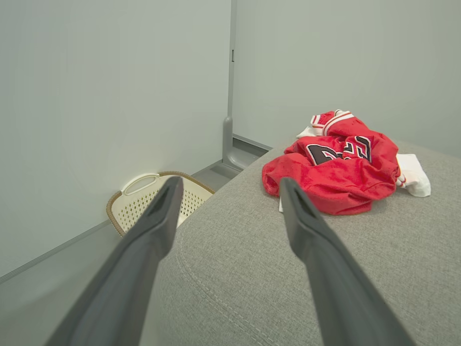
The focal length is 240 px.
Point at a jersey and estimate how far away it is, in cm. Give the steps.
Location: (340, 164)
Edge pixels: (290, 146), (395, 181)
Span in pixels = sqrt((395 - 290)^2 + (181 - 146)^2) = 111 px
Real span: about 15.5 cm
Distance = focal length * real span / span in pixels = 240 * 15.5 / 111 = 33.5 cm
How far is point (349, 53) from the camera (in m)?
0.73
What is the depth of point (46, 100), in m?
0.43
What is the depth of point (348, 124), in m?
0.38
